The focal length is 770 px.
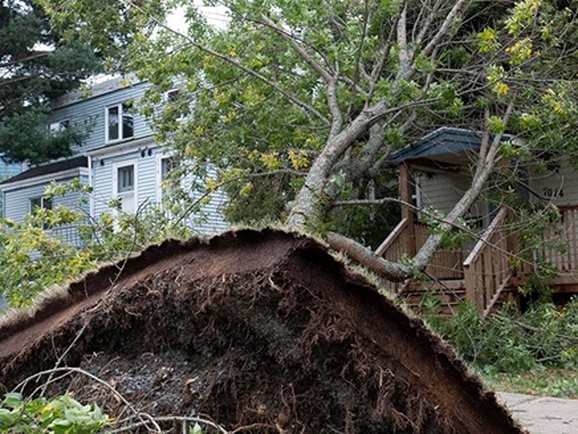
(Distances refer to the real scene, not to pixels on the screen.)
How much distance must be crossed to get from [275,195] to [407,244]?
8.72 feet

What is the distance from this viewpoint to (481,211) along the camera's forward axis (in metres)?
14.3

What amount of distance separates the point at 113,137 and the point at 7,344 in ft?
79.2

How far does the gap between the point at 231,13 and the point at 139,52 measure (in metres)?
1.41

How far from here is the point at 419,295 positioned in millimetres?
11410

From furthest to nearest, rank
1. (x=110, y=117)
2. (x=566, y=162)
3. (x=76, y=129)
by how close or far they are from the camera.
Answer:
(x=110, y=117) → (x=76, y=129) → (x=566, y=162)

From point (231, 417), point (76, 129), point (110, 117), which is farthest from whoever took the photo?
point (110, 117)

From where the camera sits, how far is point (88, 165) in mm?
27644

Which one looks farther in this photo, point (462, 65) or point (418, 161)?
point (418, 161)

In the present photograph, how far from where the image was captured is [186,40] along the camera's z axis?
30.4 feet

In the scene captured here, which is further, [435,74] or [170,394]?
[435,74]

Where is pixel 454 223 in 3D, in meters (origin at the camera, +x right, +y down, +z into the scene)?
(1.80, 0.07, 8.27)

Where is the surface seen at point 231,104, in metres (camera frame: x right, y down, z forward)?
(-0.74, -1.47, 10.10)

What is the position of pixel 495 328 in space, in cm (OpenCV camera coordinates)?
(271, 147, 992)

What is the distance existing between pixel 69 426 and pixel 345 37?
8.83 meters

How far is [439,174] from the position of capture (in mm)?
14535

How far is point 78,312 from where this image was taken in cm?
341

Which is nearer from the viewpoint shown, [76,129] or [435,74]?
[435,74]

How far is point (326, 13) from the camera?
31.5 ft

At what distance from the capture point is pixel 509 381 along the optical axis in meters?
8.14

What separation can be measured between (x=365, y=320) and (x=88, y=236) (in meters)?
5.03

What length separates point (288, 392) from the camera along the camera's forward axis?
10.2ft

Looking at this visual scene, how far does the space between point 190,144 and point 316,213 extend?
14.9 ft
